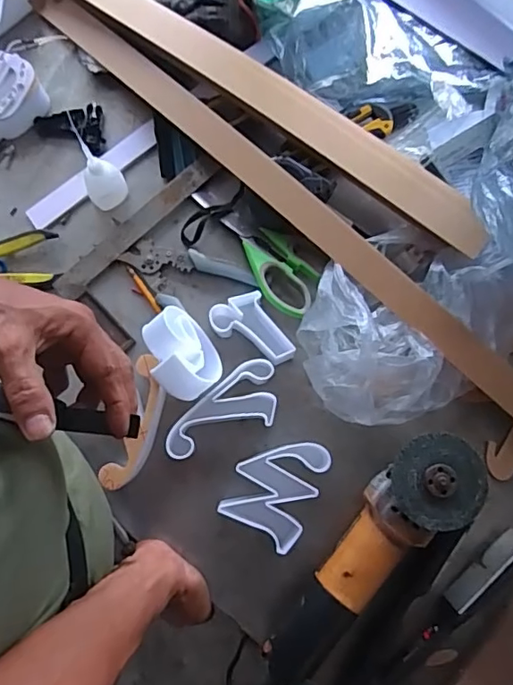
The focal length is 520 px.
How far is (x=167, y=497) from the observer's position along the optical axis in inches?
22.52

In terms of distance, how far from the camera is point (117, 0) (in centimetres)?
63.0

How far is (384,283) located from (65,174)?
15.51 inches

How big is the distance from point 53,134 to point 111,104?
81 mm

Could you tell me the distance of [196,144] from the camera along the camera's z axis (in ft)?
1.994

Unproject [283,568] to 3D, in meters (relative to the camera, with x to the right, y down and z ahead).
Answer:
(0.029, 0.241, 0.559)

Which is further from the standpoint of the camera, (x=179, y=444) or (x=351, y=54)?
(x=351, y=54)

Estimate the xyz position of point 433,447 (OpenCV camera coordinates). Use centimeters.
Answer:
(16.6, 9.8, 49.1)

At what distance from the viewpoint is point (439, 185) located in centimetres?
58.9

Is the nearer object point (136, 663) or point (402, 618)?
point (402, 618)

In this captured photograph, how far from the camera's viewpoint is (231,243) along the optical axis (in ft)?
2.032

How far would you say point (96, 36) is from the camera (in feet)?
2.125

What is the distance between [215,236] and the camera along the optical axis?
618 millimetres

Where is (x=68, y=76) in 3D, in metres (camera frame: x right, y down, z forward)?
(-0.234, -0.331, 0.652)

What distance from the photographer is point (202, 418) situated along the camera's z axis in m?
0.548

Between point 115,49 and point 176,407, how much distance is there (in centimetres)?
44.0

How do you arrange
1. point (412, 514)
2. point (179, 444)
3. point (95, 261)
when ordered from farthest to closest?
1. point (95, 261)
2. point (179, 444)
3. point (412, 514)

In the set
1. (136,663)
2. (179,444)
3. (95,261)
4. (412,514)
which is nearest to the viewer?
(412,514)

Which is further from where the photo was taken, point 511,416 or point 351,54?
point 351,54

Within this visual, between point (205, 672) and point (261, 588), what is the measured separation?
2.770ft

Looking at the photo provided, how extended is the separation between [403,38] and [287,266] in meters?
0.332

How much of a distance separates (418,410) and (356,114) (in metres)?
0.354

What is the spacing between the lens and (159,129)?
0.622 metres
